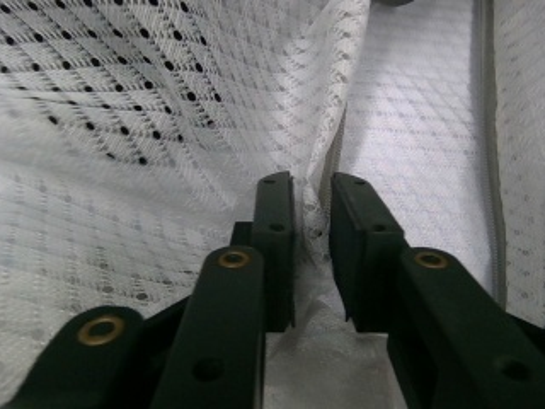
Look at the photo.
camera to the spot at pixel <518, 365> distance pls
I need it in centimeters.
~5 centimeters.

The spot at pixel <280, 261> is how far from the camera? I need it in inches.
~3 inches.

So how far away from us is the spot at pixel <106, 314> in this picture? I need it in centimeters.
~6 centimeters.

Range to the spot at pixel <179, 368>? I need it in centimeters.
~5 centimeters.

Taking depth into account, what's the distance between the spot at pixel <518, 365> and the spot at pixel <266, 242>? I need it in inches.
~2 inches.

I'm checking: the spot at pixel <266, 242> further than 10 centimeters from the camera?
No.

